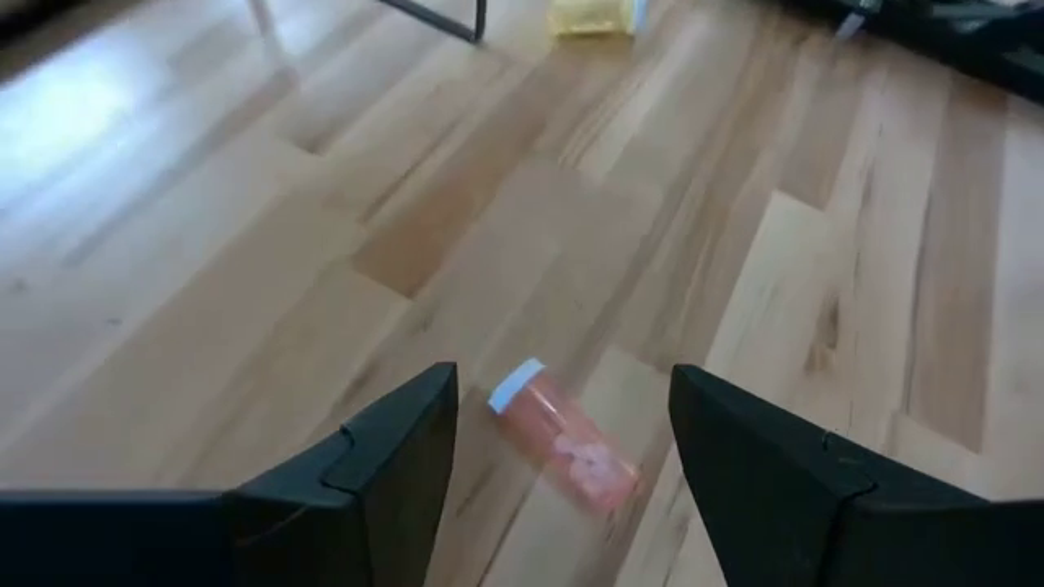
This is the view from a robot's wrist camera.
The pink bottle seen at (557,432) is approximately 1.1 in in width.
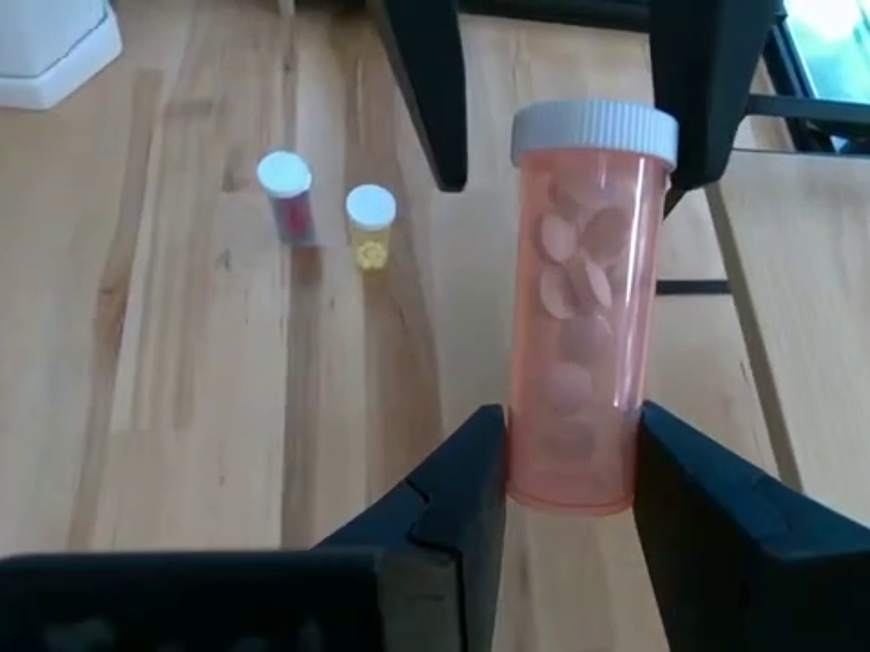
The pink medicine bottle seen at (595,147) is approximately 0.9 in in width.
